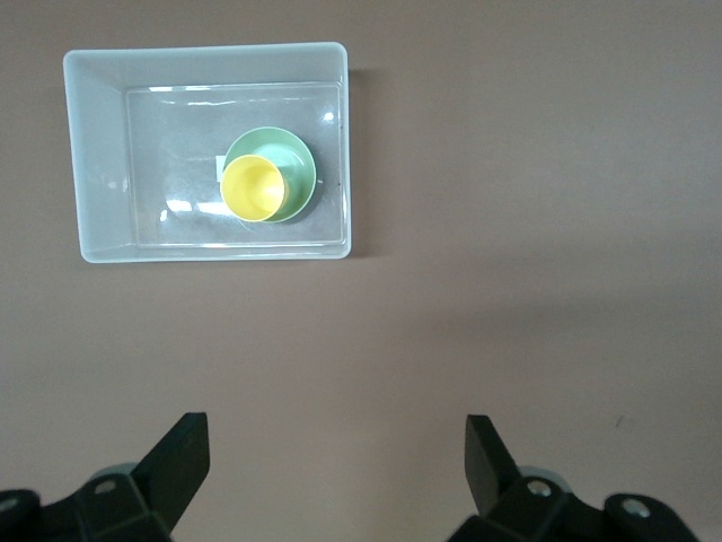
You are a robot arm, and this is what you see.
How should I move — left/right, up/down — so the gripper aims at the yellow cup located at (254, 189)?
0.12 metres to the left and 0.13 metres up.
what's the forward distance to the yellow cup located at (254, 189) from the fingertips along the approach axis
Approximately 0.36 metres.
